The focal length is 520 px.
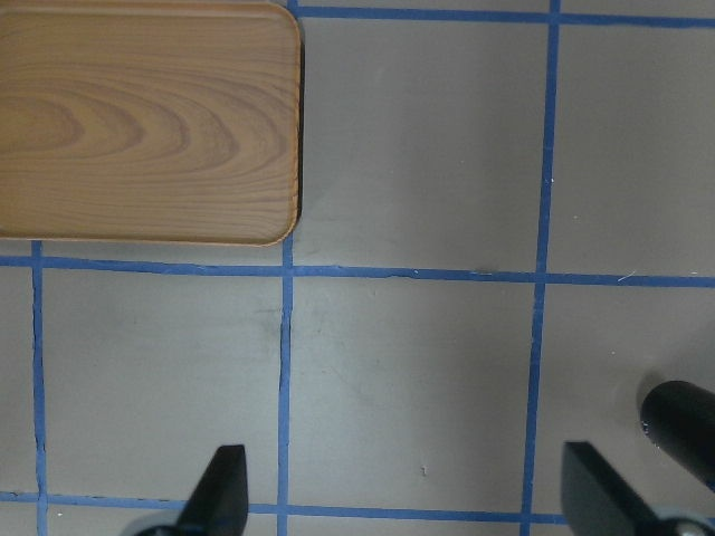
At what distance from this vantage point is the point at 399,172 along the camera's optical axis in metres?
0.489

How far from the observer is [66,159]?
0.490m

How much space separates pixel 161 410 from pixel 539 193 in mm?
422

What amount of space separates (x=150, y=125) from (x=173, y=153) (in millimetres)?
34

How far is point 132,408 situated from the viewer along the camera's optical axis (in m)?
0.509

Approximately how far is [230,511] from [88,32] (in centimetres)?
50.2

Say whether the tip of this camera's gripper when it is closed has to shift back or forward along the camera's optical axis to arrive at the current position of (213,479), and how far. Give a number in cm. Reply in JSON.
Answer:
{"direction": "back", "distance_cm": 3.5}

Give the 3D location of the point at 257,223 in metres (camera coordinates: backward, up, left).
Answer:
(-0.490, 0.041, 0.099)

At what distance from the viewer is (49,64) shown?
0.484 meters

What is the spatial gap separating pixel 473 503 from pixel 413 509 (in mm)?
59

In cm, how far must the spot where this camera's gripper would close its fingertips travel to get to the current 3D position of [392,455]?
37.1

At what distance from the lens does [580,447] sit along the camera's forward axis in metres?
0.139

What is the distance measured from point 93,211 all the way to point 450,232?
34.2 centimetres

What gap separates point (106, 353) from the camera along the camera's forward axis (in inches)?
19.92

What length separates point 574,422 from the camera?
504 mm

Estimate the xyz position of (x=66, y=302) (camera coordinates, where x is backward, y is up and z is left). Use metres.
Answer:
(-0.503, -0.034, 0.288)

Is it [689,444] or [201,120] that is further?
[201,120]

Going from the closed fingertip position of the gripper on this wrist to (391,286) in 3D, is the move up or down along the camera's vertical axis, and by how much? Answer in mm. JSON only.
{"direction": "up", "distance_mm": 40}

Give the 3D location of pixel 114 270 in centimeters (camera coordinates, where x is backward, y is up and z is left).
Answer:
(-50.0, -0.3, 24.0)

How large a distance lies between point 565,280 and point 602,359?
0.278ft

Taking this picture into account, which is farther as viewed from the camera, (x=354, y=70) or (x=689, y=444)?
(x=354, y=70)

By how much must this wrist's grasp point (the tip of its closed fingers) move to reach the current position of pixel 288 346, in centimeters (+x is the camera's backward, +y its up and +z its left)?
(-34.1, -1.9, 8.3)

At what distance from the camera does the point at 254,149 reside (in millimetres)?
486

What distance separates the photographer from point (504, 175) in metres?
0.487

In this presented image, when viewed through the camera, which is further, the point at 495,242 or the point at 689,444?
the point at 495,242
